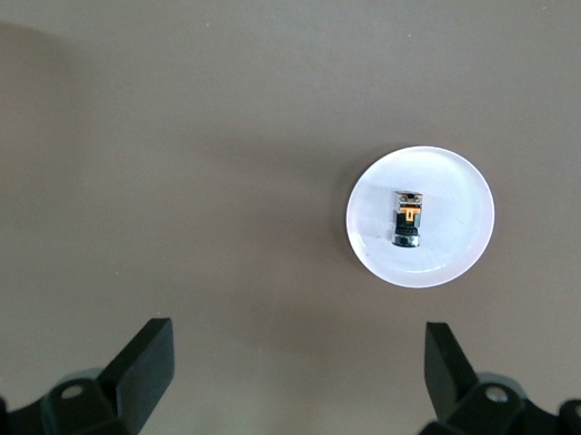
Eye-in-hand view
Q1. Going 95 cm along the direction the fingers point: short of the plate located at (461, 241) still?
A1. Nope.

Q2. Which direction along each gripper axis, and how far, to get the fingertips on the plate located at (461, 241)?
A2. 0.183 m to the right, 0.070 m down, 0.386 m forward.

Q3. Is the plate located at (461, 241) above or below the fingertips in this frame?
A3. Above.

